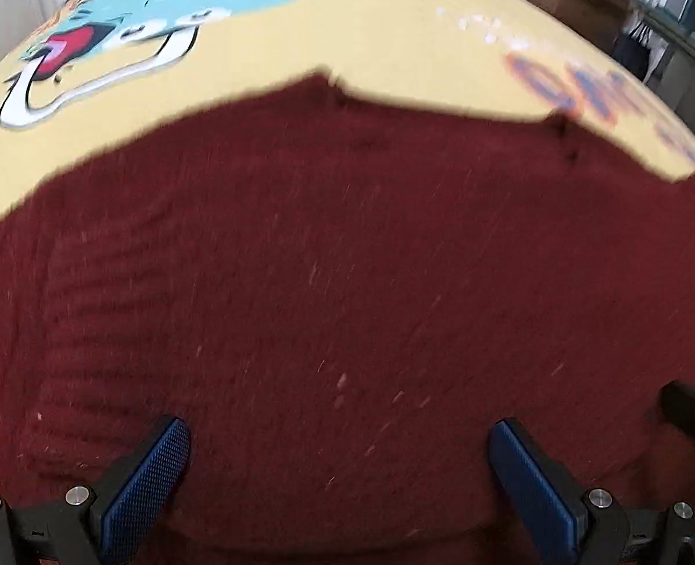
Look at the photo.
which nearer point (486, 170) or point (505, 349):
Point (505, 349)
foreground pick, point (183, 36) vs point (158, 447):
Point (158, 447)
measured depth of the dark red knitted sweater at (334, 284):
0.144 m
